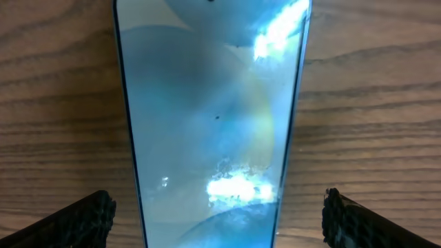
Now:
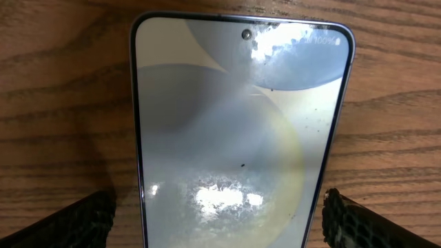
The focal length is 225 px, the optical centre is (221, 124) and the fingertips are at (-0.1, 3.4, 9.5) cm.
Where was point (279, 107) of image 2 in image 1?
[245, 62]
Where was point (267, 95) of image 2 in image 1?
[233, 52]
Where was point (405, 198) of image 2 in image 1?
[378, 154]
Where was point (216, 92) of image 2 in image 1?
[189, 50]
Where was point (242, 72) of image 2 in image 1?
[209, 31]
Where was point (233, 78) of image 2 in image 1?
[203, 37]
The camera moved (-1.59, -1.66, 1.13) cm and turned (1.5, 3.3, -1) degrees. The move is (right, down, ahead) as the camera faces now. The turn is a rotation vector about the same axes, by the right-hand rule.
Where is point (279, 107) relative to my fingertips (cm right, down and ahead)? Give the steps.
In image 1: (245, 62)
Lens distortion: small
Corrected for the turn = (245, 62) rotated by (-1.5, -3.3, 1) degrees = (233, 69)
Parallax in x = 233 − 279 = -46 px
Pixels from centre = 233 − 221 = 12 px
Depth = (focal length × move right − pixels from centre × move ahead) ÷ parallax = (225 × (-1.59) − 12 × 1.13) ÷ (-46) = (-357.75 − 13.56) ÷ (-46) = -371.31 ÷ (-46) = 8.1 cm
Right of the camera = (x − centre x) × depth ÷ focal length = (279 − 221) × 8.1 ÷ 225 = 2.1 cm
Down from the camera = (y − centre y) × depth ÷ focal length = (107 − 124) × 8.1 ÷ 225 = -0.6 cm
From the fingertips = (right, down, depth) − fingertips = (2.1, -0.6, 8.1) − (-0.1, 3.4, 9.5) = (2.2, -4.0, -1.4) cm
Between the fingers? no
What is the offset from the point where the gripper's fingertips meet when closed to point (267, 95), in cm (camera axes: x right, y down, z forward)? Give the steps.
In image 1: (233, 52)
Lens distortion: small
Corrected for the turn = (233, 52) rotated by (-1.5, -3.3, 1) degrees = (221, 59)
Parallax in x = 221 − 267 = -46 px
Pixels from centre = 221 − 221 = 0 px
Depth = (focal length × move right − pixels from centre × move ahead) ÷ parallax = (225 × (-1.59) − 0 × 1.13) ÷ (-46) = (-357.75 − 0) ÷ (-46) = -357.75 ÷ (-46) = 7.8 cm
Right of the camera = (x − centre x) × depth ÷ focal length = (267 − 221) × 7.8 ÷ 225 = 1.6 cm
Down from the camera = (y − centre y) × depth ÷ focal length = (95 − 124) × 7.8 ÷ 225 = -1.0 cm
From the fingertips = (right, down, depth) − fingertips = (1.6, -1.0, 7.8) − (-0.1, 3.4, 9.5) = (1.7, -4.4, -1.7) cm
Between the fingers? no
